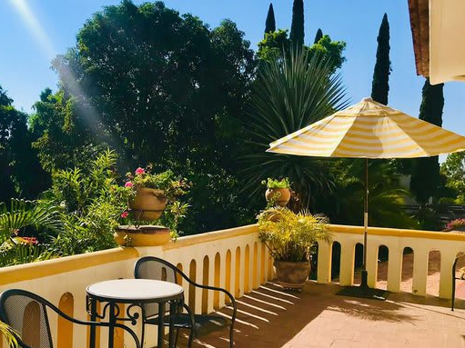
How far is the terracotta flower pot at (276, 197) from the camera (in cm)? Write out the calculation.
Endpoints: (265, 196), (291, 196)
Real size ~ 35.3 cm
Size in the image = 291 - 265 = 26 px
Focal length ~ 490 px
Depth = focal length * real size / size in the image = 490 * 35.3 / 26 = 665.3 cm
